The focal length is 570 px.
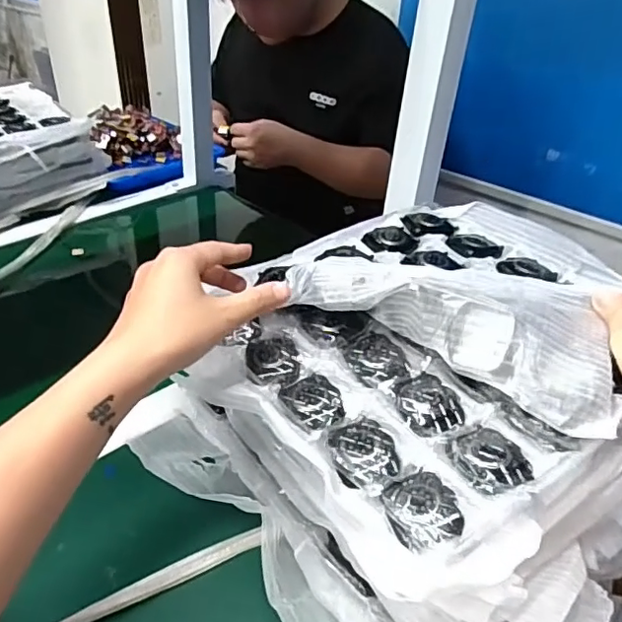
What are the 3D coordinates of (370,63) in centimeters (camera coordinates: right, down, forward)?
(10.6, -46.1, 109.9)

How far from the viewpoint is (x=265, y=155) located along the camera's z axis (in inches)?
42.47

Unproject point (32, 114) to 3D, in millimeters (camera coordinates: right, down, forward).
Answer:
(-453, -317, 894)

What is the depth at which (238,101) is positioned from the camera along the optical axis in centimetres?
128.1

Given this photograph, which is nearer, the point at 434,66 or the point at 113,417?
the point at 113,417

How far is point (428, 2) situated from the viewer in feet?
1.818

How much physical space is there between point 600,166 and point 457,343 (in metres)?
0.894

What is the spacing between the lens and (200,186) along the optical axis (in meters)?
0.987

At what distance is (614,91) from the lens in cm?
105.3

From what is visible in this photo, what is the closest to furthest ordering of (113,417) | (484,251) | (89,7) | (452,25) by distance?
1. (113,417)
2. (484,251)
3. (452,25)
4. (89,7)

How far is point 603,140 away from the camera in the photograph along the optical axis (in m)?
1.096

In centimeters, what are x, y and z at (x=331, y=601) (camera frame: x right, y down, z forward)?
(1.3, 19.4, 37.5)

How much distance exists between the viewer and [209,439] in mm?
487

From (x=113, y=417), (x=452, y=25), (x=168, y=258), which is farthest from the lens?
(x=452, y=25)

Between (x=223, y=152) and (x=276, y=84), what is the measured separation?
24.7cm

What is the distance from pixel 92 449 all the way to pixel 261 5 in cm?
97.7

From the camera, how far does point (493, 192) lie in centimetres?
122.1

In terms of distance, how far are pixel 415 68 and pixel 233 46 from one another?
0.800m

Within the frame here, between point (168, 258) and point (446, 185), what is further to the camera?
point (446, 185)

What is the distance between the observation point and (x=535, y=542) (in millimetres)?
304

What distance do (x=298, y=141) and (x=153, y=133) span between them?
28.5 cm

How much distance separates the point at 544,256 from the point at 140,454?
14.99 inches

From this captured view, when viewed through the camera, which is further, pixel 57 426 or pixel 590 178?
pixel 590 178
